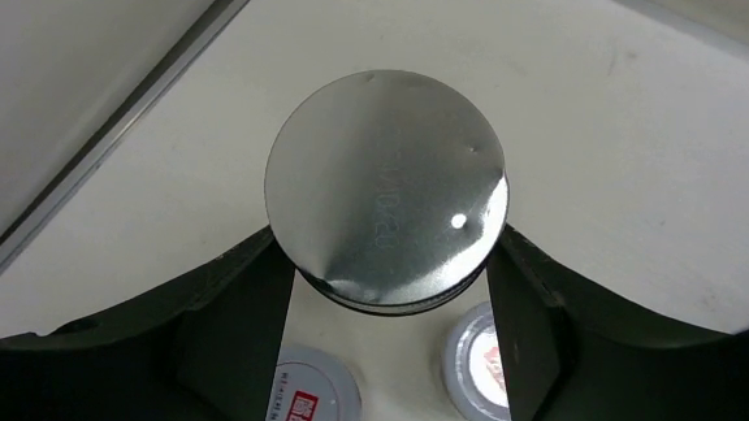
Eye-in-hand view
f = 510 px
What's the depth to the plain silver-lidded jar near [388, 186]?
Roughly 0.119 metres.
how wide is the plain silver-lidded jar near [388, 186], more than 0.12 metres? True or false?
False.
